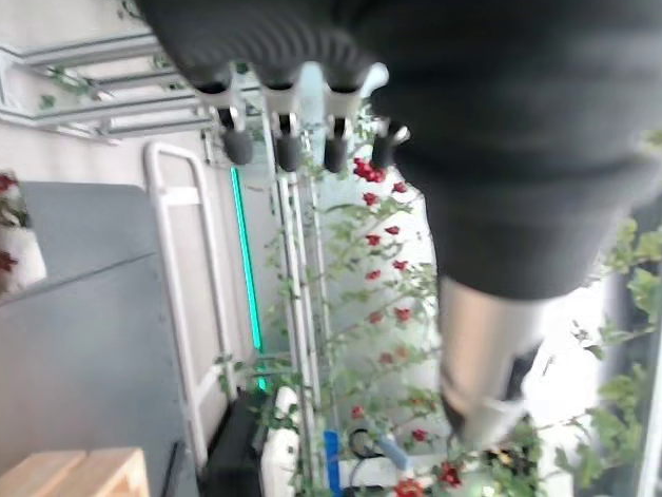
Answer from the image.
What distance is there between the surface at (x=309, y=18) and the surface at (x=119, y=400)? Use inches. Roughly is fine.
Just about 26 inches.

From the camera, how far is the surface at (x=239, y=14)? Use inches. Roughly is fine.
The surface at (x=239, y=14) sits about 3 inches away.

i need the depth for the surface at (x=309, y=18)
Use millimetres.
I'd estimate 74 millimetres.

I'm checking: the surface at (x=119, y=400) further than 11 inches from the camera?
yes

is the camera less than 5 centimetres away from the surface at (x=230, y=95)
no

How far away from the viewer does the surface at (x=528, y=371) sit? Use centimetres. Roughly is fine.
About 9 centimetres.

